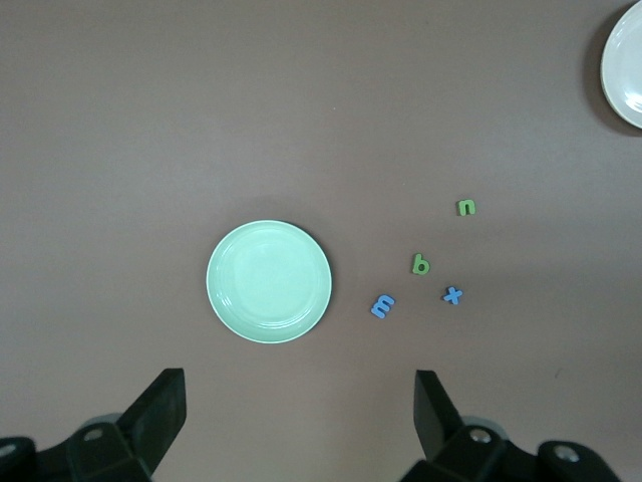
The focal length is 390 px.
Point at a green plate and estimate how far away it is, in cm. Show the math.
Pixel: (269, 281)
Opposite edges: (206, 282), (331, 282)
Apparent size = 331 - 206 = 125 px
Actual size ≈ 20.0 cm
Depth = focal length × actual size / apparent size = 390 × 20.0 / 125 = 62.4 cm
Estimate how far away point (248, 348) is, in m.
0.656
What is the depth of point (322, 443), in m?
0.673
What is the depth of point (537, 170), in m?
0.607
